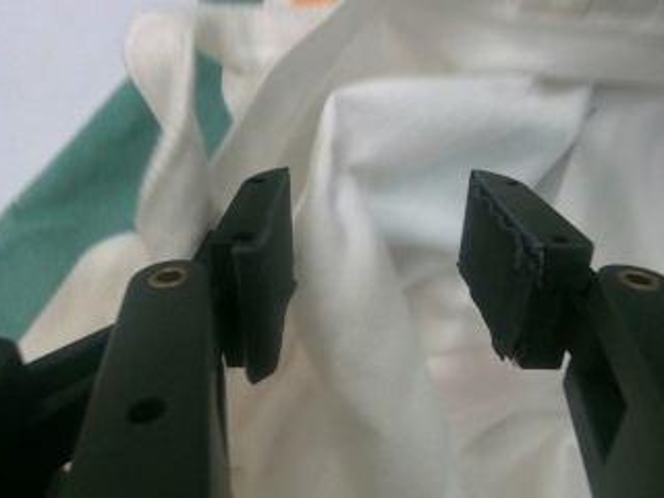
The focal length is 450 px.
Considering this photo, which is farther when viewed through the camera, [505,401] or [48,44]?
[48,44]

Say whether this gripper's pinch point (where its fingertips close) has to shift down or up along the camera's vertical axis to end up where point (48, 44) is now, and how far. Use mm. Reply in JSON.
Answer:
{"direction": "up", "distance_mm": 101}

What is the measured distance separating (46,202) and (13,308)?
0.157ft

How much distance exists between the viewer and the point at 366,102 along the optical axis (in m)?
0.125

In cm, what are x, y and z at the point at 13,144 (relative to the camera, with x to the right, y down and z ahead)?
(-14.7, -4.9, 21.3)

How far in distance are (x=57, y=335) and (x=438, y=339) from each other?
0.479ft

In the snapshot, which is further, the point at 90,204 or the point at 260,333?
the point at 90,204

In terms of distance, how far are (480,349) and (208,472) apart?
0.133 meters

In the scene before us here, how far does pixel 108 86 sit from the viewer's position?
22.6cm

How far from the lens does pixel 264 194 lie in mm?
95

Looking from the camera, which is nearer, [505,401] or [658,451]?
[658,451]

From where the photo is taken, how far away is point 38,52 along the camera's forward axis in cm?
23.4

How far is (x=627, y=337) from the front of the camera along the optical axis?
6.0 cm

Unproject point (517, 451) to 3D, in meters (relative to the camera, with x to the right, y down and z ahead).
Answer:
(0.059, 0.064, 0.140)

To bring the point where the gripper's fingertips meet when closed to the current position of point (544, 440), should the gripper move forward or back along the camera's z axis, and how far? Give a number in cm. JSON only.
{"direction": "forward", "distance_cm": 3.4}

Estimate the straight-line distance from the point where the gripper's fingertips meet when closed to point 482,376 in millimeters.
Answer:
81

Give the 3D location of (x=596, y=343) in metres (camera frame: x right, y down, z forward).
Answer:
(0.041, 0.015, 0.068)

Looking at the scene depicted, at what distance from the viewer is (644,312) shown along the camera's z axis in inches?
2.50

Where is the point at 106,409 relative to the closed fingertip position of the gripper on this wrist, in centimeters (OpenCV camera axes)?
(-3.4, 2.3, -5.5)

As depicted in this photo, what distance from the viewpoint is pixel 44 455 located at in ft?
0.210

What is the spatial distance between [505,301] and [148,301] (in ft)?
0.202

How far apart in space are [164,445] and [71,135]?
0.210 metres

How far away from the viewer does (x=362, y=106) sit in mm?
125

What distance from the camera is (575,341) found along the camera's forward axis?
7.3 centimetres

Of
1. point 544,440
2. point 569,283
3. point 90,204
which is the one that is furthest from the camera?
point 90,204

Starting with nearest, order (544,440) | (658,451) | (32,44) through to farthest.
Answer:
(658,451) < (544,440) < (32,44)
